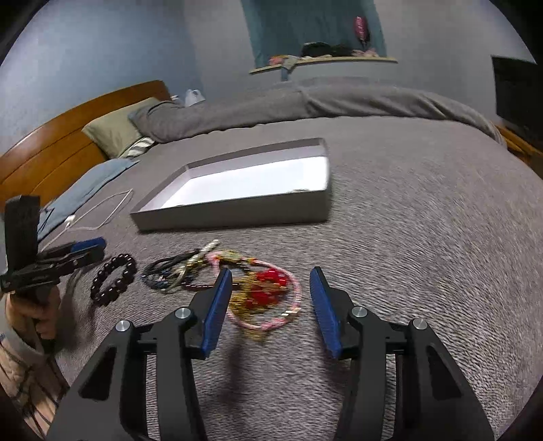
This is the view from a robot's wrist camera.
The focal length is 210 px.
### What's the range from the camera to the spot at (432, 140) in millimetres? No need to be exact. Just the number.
330

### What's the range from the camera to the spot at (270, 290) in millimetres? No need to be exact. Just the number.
143

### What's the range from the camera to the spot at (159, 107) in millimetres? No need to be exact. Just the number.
1112

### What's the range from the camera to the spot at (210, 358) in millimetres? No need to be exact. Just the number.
122

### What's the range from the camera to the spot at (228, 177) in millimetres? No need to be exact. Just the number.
379

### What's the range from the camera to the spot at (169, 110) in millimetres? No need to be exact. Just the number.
1121

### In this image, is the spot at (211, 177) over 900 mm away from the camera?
No.

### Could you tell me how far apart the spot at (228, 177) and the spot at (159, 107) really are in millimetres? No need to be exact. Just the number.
1208

